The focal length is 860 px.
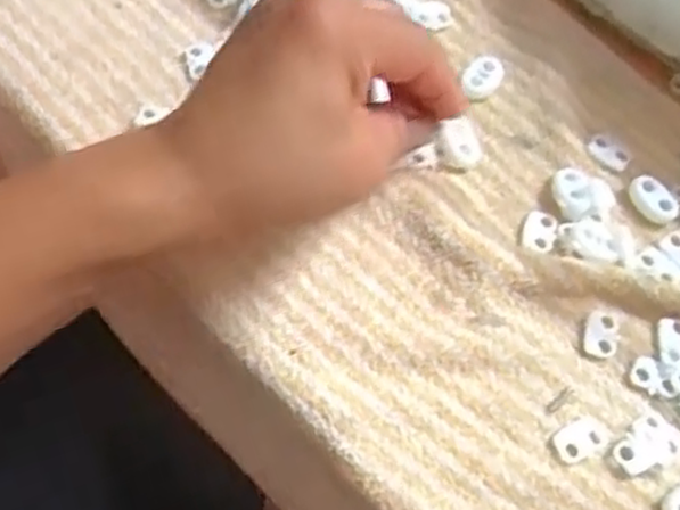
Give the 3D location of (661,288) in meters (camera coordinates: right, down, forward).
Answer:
(0.122, 0.013, 0.320)

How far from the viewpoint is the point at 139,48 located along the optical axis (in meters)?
0.377

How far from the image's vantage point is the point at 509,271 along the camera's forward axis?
32.2 cm

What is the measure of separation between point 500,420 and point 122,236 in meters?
0.145

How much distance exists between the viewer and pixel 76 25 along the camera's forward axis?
0.375 m

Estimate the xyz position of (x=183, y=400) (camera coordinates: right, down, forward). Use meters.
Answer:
(-0.068, 0.064, 0.379)

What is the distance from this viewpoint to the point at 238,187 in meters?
0.259

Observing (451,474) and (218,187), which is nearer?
(218,187)

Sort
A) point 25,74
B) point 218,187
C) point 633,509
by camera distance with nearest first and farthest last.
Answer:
point 218,187 → point 633,509 → point 25,74

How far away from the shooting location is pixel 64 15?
378 mm

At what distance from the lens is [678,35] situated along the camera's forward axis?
35.5 cm

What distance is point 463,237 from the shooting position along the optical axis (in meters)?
0.329

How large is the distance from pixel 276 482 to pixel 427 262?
0.384 ft

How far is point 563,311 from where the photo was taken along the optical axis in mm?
326

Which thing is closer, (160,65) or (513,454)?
(513,454)

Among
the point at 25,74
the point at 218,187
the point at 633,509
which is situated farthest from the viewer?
the point at 25,74

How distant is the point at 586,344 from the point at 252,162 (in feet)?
0.483

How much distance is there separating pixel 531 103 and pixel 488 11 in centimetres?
5.8

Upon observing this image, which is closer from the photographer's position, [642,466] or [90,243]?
[90,243]

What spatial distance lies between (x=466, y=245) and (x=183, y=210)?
11.7cm

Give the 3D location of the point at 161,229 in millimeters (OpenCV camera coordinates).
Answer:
(-54, -8, 264)

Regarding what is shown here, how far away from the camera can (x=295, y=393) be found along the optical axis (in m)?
0.305

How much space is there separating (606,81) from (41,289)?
25.3cm
